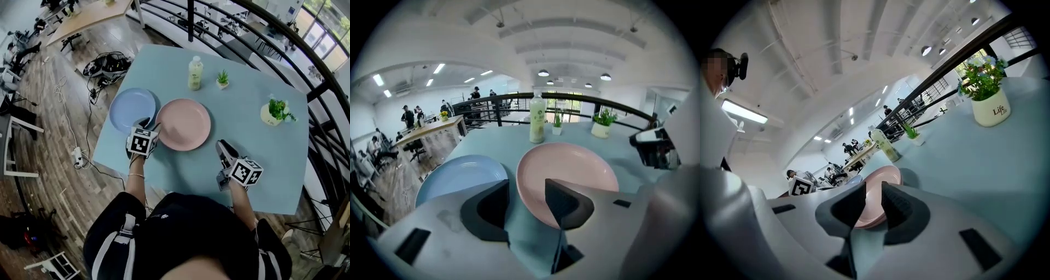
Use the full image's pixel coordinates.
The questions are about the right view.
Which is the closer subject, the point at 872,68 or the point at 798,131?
the point at 798,131

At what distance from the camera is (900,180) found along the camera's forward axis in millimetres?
209

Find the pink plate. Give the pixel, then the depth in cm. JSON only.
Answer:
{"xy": [888, 178], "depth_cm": 29.7}

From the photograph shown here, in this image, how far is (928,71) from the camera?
12.876 ft

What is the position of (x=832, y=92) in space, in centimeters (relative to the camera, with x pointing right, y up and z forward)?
(-149.5, 177.4, 249.3)

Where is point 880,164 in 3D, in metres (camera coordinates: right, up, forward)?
(0.036, -0.144, 0.519)

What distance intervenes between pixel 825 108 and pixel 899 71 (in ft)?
12.701

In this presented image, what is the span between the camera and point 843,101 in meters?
2.606

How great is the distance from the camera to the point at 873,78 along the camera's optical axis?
293.6 cm

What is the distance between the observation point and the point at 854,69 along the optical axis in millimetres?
2725

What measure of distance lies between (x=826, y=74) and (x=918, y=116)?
4252 mm

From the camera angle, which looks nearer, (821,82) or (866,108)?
(821,82)

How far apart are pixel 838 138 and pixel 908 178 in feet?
18.091

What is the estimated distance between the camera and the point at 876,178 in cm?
35.5

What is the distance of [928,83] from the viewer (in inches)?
23.44

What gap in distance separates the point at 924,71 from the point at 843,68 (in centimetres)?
497.1

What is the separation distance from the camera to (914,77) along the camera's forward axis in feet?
13.223

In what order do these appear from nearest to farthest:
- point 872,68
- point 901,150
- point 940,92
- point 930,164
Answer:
point 930,164
point 901,150
point 872,68
point 940,92
